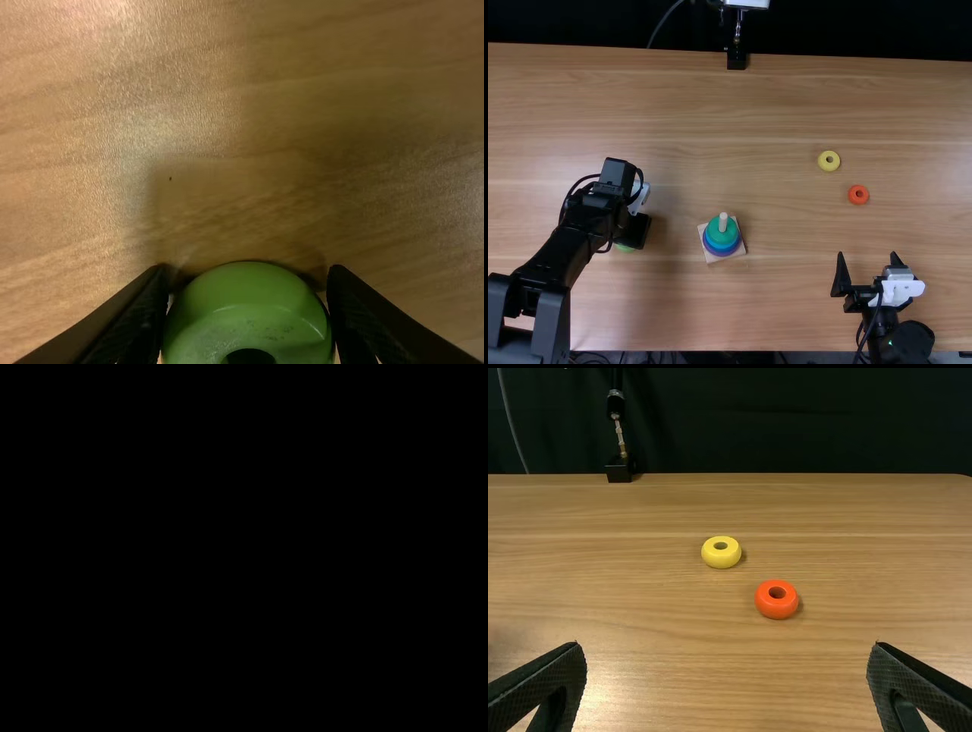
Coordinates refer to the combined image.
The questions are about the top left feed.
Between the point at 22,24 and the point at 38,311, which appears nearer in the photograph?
the point at 22,24

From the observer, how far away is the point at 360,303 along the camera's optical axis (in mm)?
66

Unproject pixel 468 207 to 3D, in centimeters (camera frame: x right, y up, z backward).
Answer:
(6.9, -0.8, -9.0)

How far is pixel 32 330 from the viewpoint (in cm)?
10.0

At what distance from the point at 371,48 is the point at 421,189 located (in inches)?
1.71

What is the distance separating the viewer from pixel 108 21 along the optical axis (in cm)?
7.1

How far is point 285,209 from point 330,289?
0.026 meters

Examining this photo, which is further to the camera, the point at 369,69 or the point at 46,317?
the point at 46,317

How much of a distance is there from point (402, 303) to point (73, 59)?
12.5 centimetres

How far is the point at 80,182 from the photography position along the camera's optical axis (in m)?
0.084

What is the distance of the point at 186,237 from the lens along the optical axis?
0.090 m

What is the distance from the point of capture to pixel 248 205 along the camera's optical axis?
8.8cm

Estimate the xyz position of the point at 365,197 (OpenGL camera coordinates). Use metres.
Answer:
(0.036, -0.005, -0.088)

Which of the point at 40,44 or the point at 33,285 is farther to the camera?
the point at 33,285

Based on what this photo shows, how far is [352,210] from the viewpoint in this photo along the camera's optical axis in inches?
3.52

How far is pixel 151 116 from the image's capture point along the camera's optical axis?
3.09 inches

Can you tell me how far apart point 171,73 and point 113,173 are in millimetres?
32

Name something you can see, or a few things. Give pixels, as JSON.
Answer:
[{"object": "light green ring", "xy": [249, 300]}]
